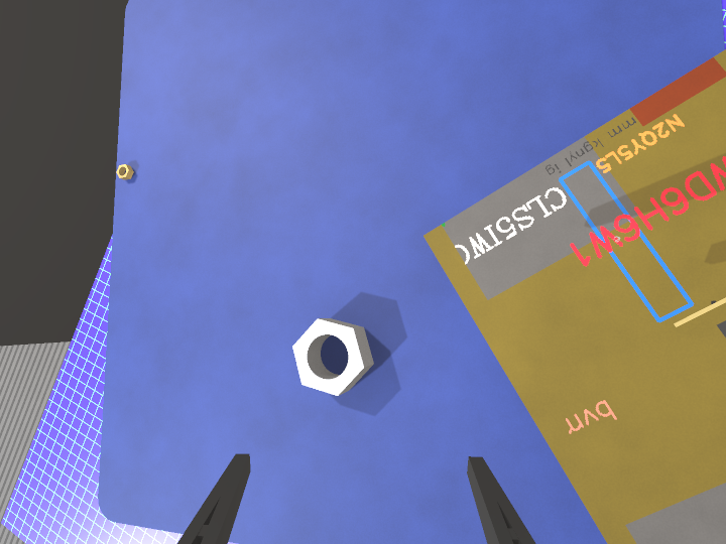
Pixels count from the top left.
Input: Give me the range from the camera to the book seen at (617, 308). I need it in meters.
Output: approximately 0.209 meters
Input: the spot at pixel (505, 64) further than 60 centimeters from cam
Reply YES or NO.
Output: NO
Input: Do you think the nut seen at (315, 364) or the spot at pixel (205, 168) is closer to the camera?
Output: the nut seen at (315, 364)
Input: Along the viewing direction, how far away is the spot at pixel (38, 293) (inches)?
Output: approximately 25.7 inches
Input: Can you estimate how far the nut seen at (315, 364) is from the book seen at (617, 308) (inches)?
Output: approximately 6.3 inches
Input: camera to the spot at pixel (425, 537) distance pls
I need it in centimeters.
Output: approximately 25.5 centimeters
